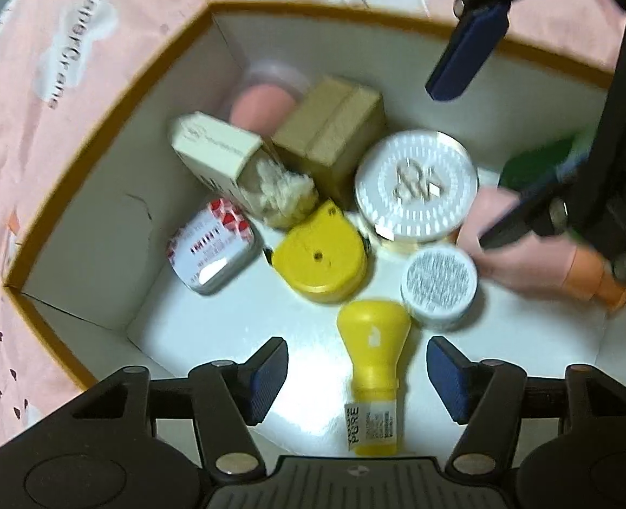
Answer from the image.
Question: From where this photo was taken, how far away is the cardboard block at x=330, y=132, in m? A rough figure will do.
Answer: Roughly 0.22 m.

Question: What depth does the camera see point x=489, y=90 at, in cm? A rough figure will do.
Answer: Roughly 17 cm.

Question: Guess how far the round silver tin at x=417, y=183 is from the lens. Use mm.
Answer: Roughly 221 mm.

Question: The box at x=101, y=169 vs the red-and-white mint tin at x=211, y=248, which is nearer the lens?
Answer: The box.

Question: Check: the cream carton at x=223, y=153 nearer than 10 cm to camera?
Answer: Nope.

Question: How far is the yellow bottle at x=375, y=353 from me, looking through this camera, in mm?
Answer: Roughly 189 mm.

